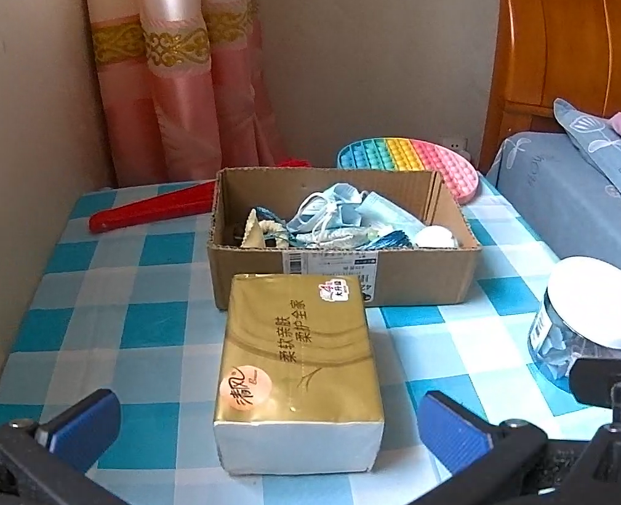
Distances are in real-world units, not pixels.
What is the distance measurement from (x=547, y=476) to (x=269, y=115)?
1.136m

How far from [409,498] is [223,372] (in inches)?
5.52

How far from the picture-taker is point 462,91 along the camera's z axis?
1230 mm

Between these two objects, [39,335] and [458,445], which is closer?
[458,445]

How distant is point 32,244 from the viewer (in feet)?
1.327

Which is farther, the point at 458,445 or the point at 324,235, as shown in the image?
the point at 324,235

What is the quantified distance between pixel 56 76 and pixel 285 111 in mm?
792

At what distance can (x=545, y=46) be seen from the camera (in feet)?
3.275

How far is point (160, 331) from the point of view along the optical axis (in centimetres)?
36.3

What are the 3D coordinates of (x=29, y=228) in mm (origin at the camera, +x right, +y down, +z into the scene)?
(-282, -29, 401)

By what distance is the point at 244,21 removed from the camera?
0.634m

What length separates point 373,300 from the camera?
15.28 inches

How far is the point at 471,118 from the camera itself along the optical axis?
1.283 m

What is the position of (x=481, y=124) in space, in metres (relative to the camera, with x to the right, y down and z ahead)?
(0.527, -0.396, 1.300)

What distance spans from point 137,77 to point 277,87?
1.989 feet

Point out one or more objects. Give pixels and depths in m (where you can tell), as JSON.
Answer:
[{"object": "open cardboard box", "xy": [398, 276], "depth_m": 0.372}, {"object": "white-lidded jar", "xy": [589, 316], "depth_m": 0.288}, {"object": "round rainbow bubble mat", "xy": [410, 165]}, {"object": "gold tissue pack", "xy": [300, 365], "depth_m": 0.262}]

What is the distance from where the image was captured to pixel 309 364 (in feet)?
0.861

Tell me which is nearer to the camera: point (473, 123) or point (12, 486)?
point (12, 486)
